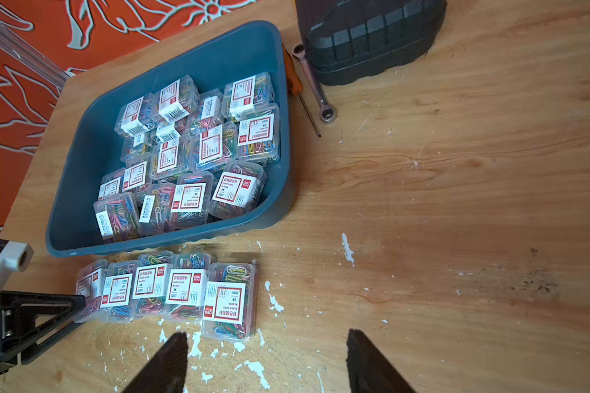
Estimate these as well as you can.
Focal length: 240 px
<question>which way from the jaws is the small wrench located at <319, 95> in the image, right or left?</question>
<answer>right</answer>
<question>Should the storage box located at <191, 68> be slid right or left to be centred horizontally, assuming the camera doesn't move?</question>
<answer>right</answer>
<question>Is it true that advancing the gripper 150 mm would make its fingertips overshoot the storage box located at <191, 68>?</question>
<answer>nope</answer>
